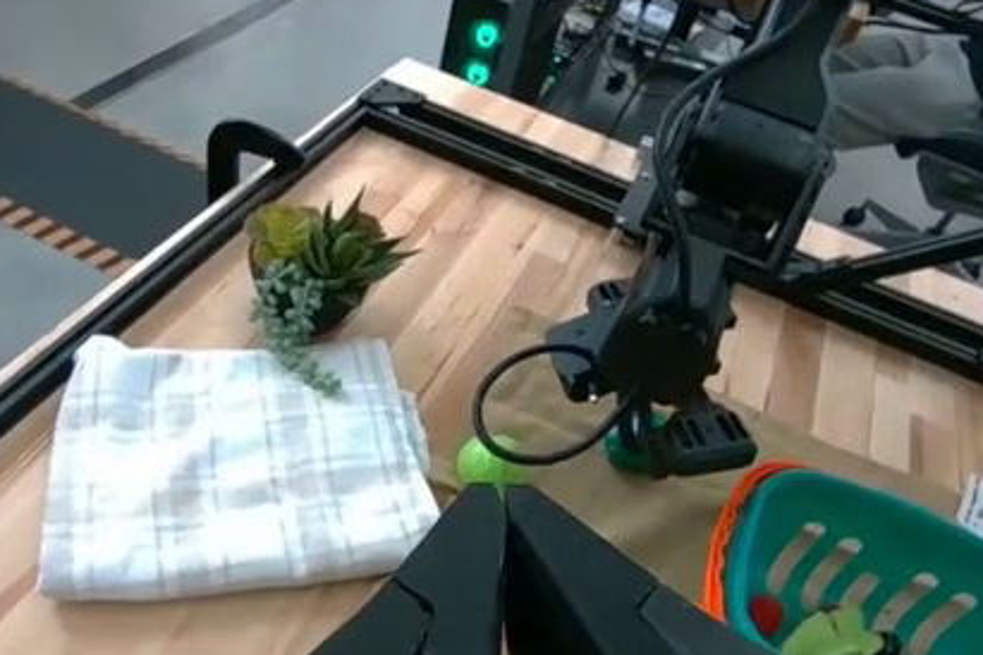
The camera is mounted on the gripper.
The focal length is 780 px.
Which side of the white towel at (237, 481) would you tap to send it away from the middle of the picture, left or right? right
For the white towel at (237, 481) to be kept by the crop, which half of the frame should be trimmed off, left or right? right
